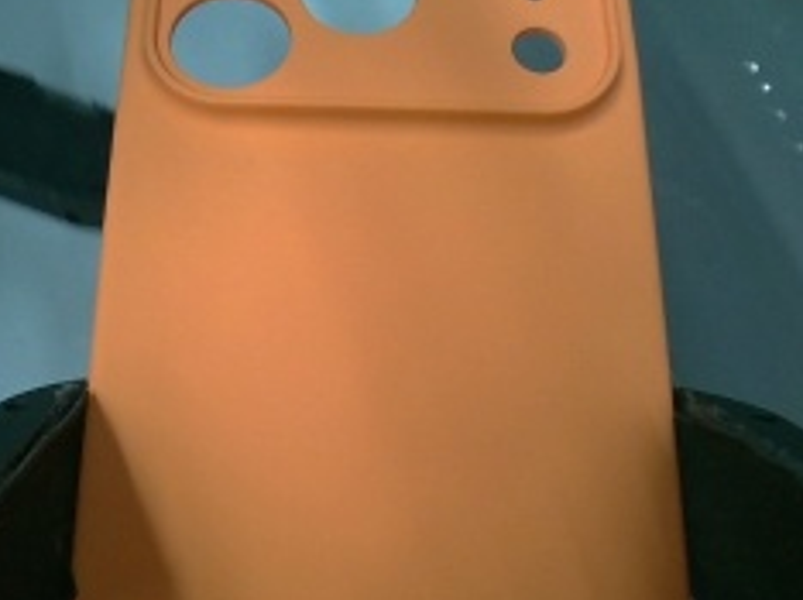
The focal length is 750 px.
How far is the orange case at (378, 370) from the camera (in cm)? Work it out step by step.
Actual size ≈ 6.5 cm
Opposite edges: (94, 370), (667, 370)
Size in pixels = 667 - 94 = 573 px
Distance = focal length × actual size / size in pixels = 750 × 6.5 / 573 = 8.5 cm
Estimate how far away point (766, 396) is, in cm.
16.2
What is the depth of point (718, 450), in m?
0.077
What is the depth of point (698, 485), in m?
0.080
